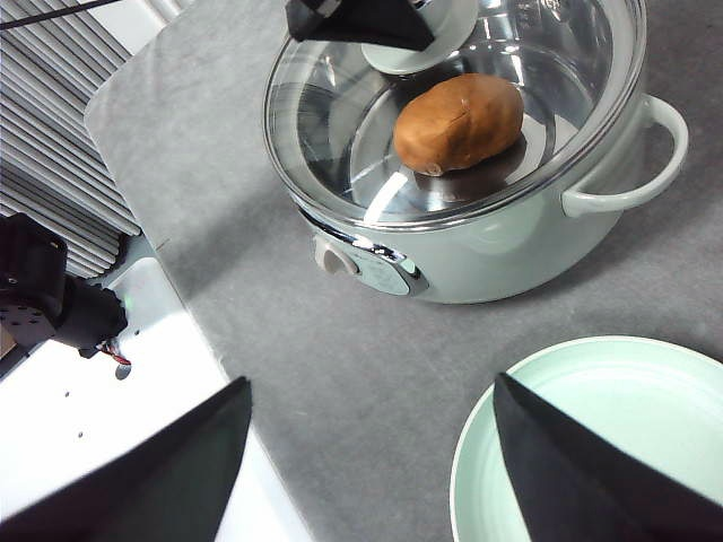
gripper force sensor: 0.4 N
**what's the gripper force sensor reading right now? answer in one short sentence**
the gripper force sensor reads 0.4 N.

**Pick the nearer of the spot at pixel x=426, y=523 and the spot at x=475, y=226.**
spot at x=475, y=226

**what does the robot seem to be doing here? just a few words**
handling a pot's lid

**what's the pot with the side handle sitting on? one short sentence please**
the pot is sitting on a grey surface.

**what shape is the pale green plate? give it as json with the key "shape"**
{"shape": "round"}

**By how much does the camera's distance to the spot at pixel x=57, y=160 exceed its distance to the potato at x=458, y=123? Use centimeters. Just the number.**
106.4

